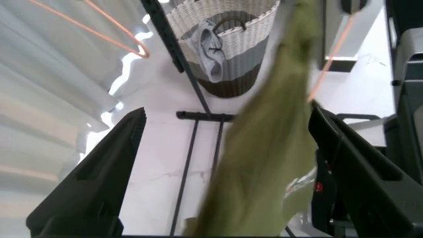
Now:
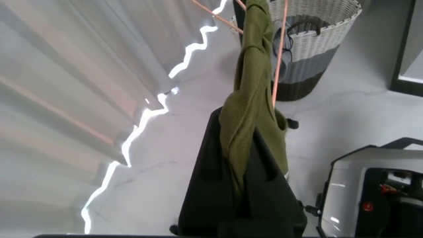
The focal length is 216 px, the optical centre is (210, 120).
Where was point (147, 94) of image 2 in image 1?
[87, 117]
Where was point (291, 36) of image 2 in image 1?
[218, 34]
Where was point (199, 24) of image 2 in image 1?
[131, 32]
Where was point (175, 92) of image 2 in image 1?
[120, 108]
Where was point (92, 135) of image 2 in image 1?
[28, 177]
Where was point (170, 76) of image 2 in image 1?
[111, 93]
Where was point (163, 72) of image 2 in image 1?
[101, 90]
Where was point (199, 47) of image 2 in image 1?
[137, 56]
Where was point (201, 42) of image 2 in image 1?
[138, 51]
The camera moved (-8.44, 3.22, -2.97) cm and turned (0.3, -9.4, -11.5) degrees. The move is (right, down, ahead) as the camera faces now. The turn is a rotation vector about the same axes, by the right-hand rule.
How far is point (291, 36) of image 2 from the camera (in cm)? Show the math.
Same point in image 1: (218, 34)
Lens distortion: small
Corrected for the turn = (218, 34) rotated by (-0.3, 9.4, 11.5) degrees = (271, 40)
Disparity in x = 271 - 291 = -20 px
Pixels from centre = 271 - 210 = 61 px
Depth = (focal length × move right - pixels from centre × move ahead) / disparity = (216 × (-8.44) - 61 × (-2.97)) / (-20) = (-1823.04 - (-181.17)) / (-20) = -1641.87 / (-20) = 82.1 cm
